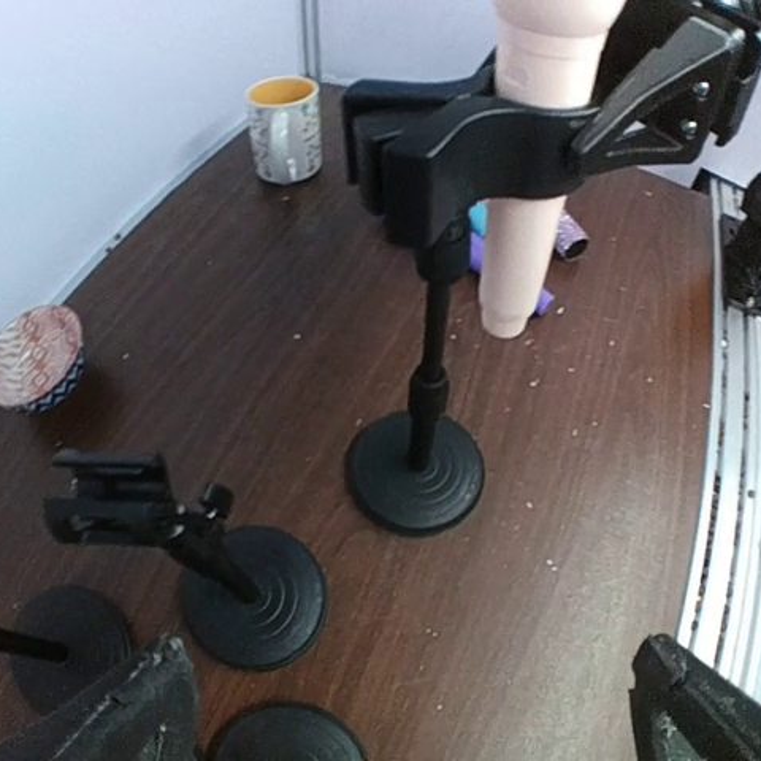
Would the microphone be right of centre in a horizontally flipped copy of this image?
No.
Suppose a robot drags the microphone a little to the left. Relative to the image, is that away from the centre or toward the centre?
Toward the centre.
